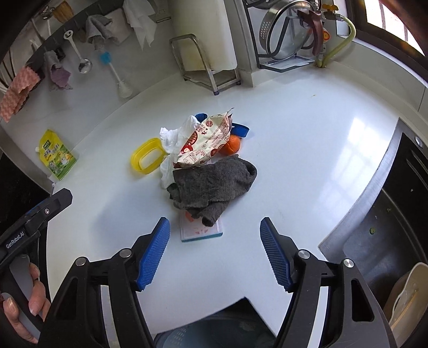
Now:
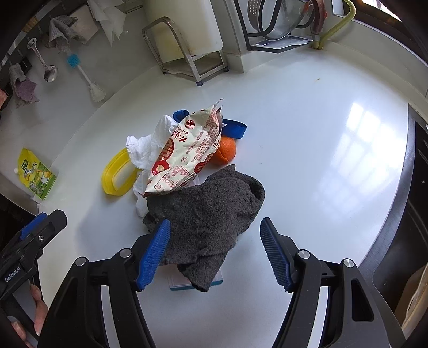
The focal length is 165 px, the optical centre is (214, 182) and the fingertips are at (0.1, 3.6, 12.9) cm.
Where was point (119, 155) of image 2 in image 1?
[148, 143]
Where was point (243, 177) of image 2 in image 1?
[242, 161]
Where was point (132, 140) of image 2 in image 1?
[164, 131]
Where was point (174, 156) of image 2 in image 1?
[197, 143]
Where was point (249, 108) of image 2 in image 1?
[253, 116]
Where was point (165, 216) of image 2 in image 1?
[186, 183]
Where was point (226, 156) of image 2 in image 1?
[233, 148]
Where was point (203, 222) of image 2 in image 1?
[214, 184]
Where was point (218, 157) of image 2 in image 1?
[227, 148]
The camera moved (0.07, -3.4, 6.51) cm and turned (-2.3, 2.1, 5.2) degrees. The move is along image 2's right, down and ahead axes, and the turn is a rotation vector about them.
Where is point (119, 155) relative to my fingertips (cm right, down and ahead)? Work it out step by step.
Match in image 1: (148, 143)
Lens distortion: too large to triangulate
Estimated depth: about 23.0 cm
Right of the camera: about -15.2 cm
Down from the camera: about -4.3 cm
From the fingertips = (right, down, depth) - fingertips = (-15.2, -4.3, 23.0) - (0.1, 3.6, 12.9) = (-15.3, -7.9, 10.1) cm
If I closed now, would that point be between the fingertips? no
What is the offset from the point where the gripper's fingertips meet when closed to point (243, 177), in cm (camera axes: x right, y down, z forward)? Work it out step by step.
Match in image 1: (242, 161)
Lens distortion: small
Without the rotation = (242, 161) rotated by (2.3, -2.1, -5.2) degrees = (234, 152)
Shift in y = 152 - 177 = -25 px
Pixels from centre = 152 - 182 = -30 px
Depth = (focal length * move down - pixels from centre * move ahead) / shift = (165 * (-3.4) - (-30) * 6.51) / (-25) = (-561 - (-195.3)) / (-25) = -365.7 / (-25) = 14.6 cm
Right of the camera = (x - centre x) * depth / focal length = (243 - 214) * 14.6 / 165 = 2.6 cm
Down from the camera = (y - centre y) * depth / focal length = (177 - 182) * 14.6 / 165 = -0.4 cm
From the fingertips = (right, down, depth) - fingertips = (2.6, -0.4, 14.6) - (0.1, 3.6, 12.9) = (2.5, -4.0, 1.7) cm
If I closed now, would that point be between the fingertips? no
